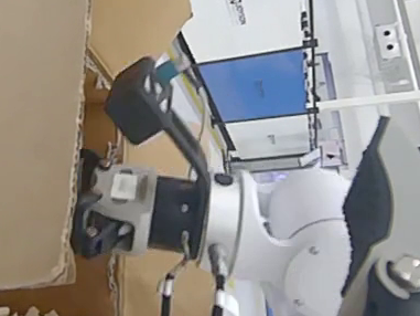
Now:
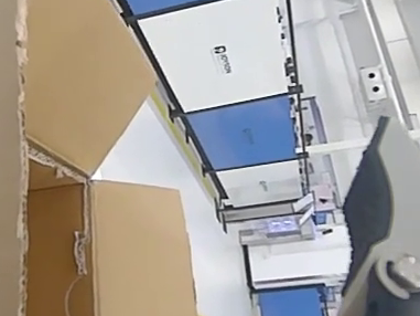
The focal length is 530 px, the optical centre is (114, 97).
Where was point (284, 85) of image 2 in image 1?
[299, 39]
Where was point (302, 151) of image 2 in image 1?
[312, 107]
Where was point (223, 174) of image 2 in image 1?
[231, 126]
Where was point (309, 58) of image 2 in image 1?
[324, 12]
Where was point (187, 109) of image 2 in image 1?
[199, 60]
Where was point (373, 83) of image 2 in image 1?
[387, 41]
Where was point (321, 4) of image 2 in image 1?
out of view
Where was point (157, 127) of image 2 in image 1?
hidden
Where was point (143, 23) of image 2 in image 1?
out of view
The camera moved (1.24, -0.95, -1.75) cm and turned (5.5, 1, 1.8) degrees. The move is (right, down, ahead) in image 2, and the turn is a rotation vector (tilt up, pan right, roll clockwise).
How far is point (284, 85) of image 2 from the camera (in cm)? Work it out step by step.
Match in image 1: (299, 39)
Lens distortion: small
With the camera's turn undone = (299, 39) rotated by (-5.5, -1, -1.8) degrees = (286, 85)
Disparity in x = 286 - 284 = 2 px, too small to triangulate
Estimated depth ~ 392.3 cm
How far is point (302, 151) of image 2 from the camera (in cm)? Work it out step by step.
Match in image 1: (312, 107)
Lens distortion: small
With the camera's turn undone = (312, 107) rotated by (-5.5, -1, -1.8) degrees = (304, 152)
Disparity in x = 304 - 302 = 2 px, too small to triangulate
Estimated depth ~ 474.1 cm
